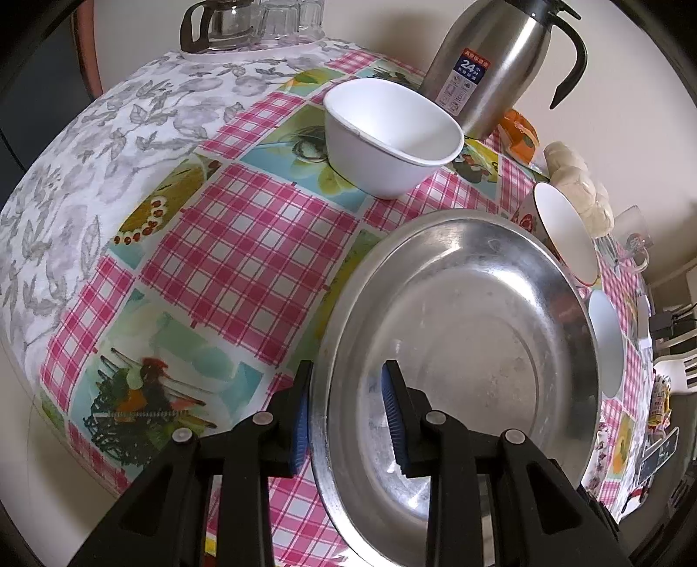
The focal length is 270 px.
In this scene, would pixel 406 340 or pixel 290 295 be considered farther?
pixel 290 295

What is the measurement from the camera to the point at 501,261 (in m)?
0.165

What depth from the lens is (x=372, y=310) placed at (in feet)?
0.445

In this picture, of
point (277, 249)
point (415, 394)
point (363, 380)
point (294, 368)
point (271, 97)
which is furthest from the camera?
point (271, 97)

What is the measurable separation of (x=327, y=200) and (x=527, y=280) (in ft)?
0.546

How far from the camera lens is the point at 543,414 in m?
0.153

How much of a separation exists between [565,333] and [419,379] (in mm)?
137

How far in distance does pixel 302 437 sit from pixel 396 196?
193 mm

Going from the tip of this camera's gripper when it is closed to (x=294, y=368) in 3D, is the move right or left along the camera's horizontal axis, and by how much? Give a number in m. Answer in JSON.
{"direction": "left", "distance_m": 0.031}

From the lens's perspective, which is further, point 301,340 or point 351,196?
point 351,196

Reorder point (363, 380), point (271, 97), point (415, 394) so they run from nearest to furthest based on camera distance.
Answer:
1. point (415, 394)
2. point (363, 380)
3. point (271, 97)

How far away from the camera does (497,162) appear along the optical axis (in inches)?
11.29

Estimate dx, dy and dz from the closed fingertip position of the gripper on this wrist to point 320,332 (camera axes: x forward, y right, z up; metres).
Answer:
(0.036, -0.017, 0.014)

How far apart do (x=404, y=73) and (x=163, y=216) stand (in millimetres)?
425

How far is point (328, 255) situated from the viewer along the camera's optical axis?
0.605 feet

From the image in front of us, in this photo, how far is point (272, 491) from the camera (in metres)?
0.125

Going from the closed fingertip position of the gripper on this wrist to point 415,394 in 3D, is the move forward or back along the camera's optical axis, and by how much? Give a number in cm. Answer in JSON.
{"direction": "back", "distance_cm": 3.6}

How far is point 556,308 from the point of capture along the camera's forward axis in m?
0.163

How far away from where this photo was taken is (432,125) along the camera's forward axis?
19.6 centimetres

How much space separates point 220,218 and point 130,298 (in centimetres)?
8.9

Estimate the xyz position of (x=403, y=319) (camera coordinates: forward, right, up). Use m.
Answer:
(0.146, 0.031, -0.011)

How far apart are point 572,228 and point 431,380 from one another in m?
0.248

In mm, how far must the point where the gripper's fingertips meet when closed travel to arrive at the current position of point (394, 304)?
44

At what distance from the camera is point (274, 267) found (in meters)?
0.173

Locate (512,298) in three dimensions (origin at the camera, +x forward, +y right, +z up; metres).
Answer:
(0.169, 0.121, 0.001)

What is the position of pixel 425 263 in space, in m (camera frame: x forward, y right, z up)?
(0.152, 0.046, 0.021)

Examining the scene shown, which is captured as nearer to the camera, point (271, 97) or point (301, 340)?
point (301, 340)
